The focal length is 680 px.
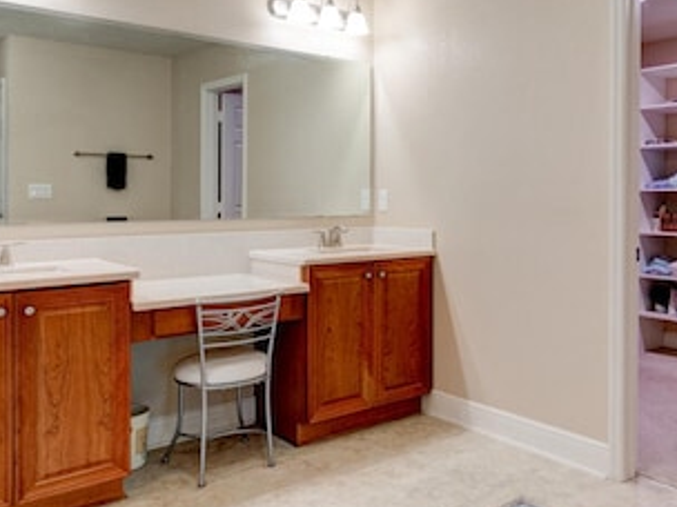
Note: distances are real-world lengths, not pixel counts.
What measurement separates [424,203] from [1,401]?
6.88 feet

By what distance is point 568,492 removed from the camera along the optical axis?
268cm

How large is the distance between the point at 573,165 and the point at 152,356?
84.5 inches

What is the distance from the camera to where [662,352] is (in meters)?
5.05

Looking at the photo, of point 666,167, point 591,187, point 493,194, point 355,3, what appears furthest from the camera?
point 666,167

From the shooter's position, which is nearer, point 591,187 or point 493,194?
point 591,187

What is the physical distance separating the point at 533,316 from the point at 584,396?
437 mm

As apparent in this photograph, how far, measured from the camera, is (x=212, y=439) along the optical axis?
3.53 metres

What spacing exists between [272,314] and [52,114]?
1288 mm

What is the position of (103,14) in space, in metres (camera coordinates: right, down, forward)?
(-1.02, -1.08, 3.19)

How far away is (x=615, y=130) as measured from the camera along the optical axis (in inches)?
104

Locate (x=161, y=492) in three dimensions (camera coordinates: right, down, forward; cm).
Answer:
(-67, 94, 296)

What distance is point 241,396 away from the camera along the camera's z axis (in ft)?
12.0

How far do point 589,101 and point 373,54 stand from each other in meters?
1.61

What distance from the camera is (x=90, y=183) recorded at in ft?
10.6

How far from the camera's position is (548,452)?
3.04m

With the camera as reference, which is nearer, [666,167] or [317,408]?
[317,408]

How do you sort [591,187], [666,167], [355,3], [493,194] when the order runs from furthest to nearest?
[666,167]
[355,3]
[493,194]
[591,187]

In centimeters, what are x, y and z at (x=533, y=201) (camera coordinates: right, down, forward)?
(92, -24, 306)

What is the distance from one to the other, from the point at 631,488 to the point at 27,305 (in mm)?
2377

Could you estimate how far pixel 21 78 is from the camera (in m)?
3.09

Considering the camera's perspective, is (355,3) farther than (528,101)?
Yes

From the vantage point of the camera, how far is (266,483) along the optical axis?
2971mm
